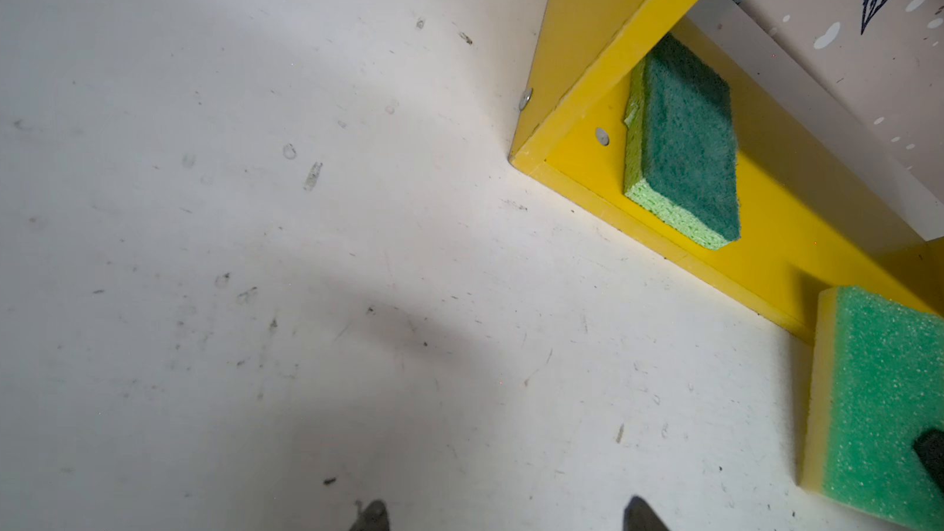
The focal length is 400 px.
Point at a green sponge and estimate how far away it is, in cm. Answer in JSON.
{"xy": [681, 145], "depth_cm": 20.8}
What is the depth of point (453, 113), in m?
0.181
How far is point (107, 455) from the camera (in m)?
0.097
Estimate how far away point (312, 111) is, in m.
0.148
